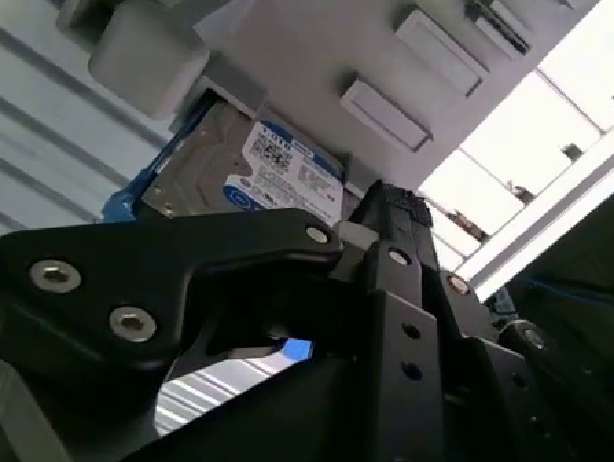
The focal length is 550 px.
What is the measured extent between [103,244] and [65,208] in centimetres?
32.6

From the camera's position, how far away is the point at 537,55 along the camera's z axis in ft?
0.95

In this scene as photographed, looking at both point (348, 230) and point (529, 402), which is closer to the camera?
point (529, 402)

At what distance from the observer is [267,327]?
0.11m

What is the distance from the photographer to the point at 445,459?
6.7 cm

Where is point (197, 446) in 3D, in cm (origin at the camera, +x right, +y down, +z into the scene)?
(-1.3, 2.6, 6.5)

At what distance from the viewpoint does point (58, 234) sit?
3.20 inches

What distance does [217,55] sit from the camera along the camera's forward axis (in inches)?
12.11

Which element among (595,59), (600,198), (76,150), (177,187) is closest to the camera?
(177,187)

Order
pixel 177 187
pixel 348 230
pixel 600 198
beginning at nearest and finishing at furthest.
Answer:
pixel 348 230 → pixel 177 187 → pixel 600 198

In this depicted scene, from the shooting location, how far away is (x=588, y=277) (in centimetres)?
127.1

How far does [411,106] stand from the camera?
0.31m

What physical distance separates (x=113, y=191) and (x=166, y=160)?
164mm

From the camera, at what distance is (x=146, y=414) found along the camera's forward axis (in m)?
0.07

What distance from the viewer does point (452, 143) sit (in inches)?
12.68

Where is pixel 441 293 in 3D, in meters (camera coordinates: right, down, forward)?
(0.030, 0.014, 0.119)

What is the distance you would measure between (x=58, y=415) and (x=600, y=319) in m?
1.50

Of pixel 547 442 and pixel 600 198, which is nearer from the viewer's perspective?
pixel 547 442

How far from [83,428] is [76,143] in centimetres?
31.9

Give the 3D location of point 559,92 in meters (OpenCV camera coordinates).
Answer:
(0.148, -0.081, 0.309)

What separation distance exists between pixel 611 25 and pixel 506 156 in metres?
0.09

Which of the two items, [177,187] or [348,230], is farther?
[177,187]

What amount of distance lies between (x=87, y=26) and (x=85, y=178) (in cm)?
11.4
